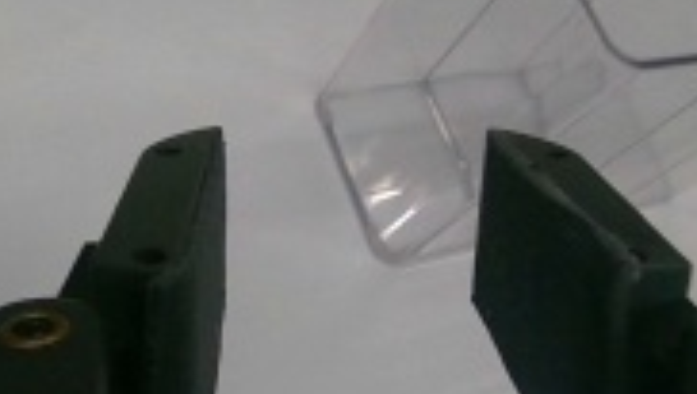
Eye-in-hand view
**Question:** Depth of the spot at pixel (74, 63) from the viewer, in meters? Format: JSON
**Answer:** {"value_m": 0.226}

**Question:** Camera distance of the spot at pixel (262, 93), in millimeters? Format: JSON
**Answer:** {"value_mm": 247}

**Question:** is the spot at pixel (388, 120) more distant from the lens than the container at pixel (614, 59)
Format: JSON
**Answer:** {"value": true}

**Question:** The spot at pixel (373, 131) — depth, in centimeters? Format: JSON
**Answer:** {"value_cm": 23.6}

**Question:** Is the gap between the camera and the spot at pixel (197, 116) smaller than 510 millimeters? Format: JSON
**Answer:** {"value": true}

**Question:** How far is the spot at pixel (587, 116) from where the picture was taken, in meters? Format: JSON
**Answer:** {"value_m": 0.174}

